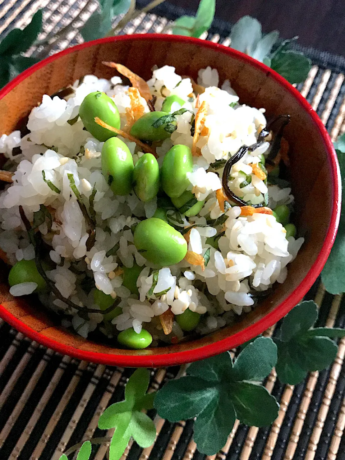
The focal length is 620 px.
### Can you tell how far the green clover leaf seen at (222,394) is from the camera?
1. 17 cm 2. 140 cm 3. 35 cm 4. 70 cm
1

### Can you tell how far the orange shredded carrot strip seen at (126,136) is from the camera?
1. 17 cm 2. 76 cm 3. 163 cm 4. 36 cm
1

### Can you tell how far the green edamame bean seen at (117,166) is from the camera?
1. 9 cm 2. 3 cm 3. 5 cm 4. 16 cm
4

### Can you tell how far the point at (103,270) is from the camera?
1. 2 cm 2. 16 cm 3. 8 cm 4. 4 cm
2

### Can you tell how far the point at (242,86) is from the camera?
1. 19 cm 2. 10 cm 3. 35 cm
1

